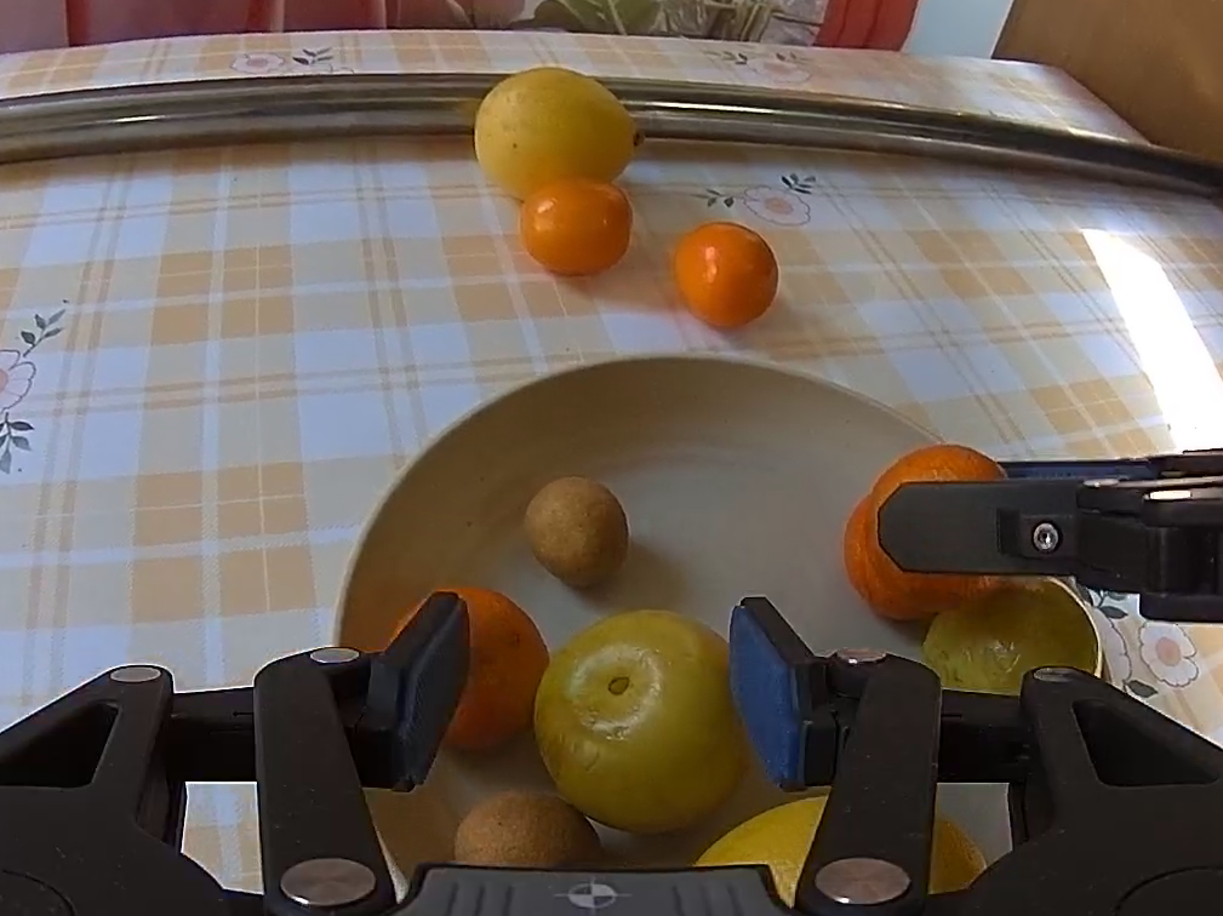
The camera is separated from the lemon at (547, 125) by 32.3 cm.
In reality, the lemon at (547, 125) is 6.0 cm wide.
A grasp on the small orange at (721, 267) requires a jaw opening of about 3.5 cm.
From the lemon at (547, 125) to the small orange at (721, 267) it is 8.4 cm.
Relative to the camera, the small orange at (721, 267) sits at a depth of 30.4 cm.
